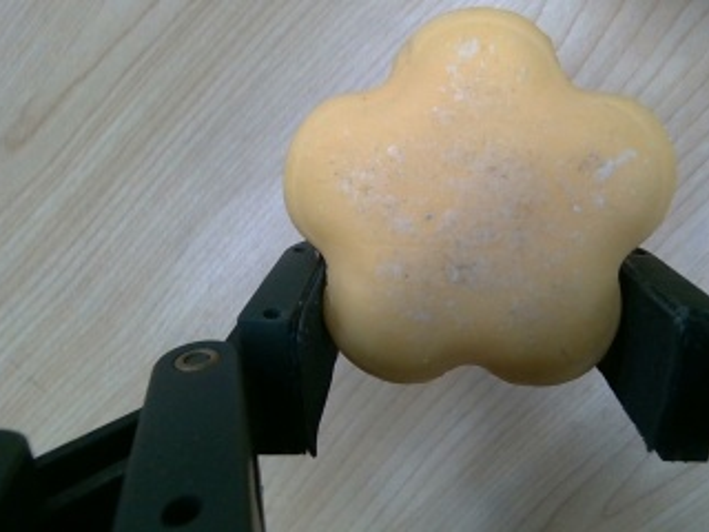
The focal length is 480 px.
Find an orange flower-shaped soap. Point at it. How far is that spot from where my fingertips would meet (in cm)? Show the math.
Where the fingertips would meet: pixel (457, 274), depth: about 11.2 cm
Orange flower-shaped soap: pixel (481, 176), depth: about 6.3 cm
Forward = object depth - fingertip depth = 6.3 - 11.2 = -4.9 cm
Right of the fingertips: about -0.1 cm
Down from the fingertips: about -1.4 cm
Distance = sqrt(forward^2 + right^2 + down^2) = sqrt((-4.9)^2 + (-0.1)^2 + (-1.4)^2) = 5.1 cm
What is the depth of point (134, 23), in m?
0.146
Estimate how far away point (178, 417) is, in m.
0.056
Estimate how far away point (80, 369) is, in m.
0.165
